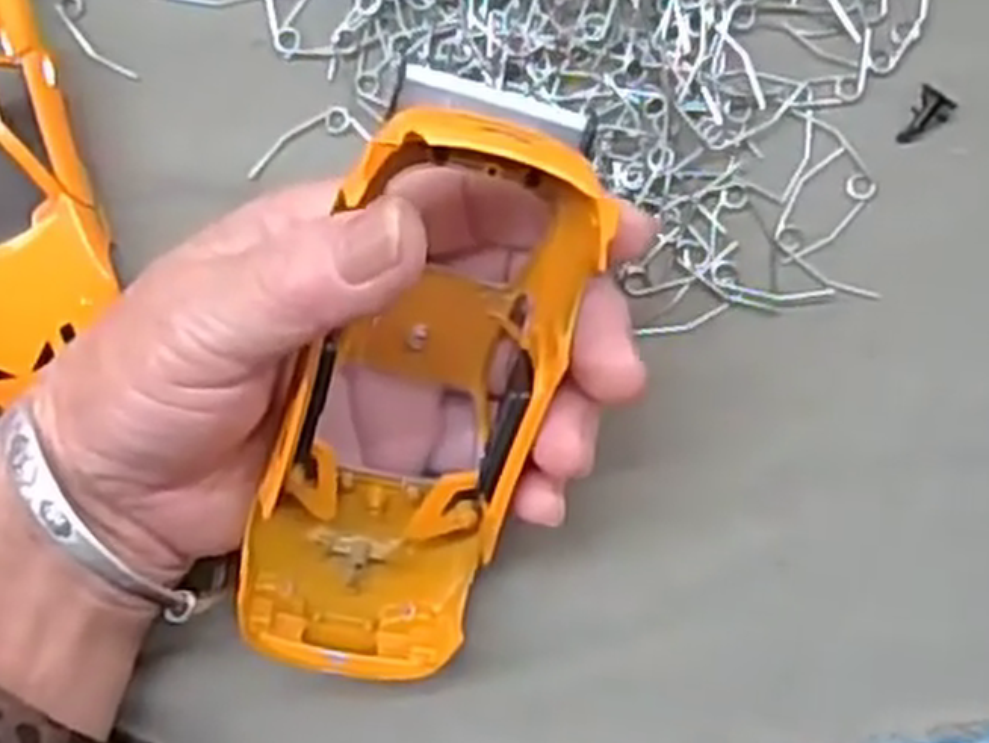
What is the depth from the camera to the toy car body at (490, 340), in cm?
26.5
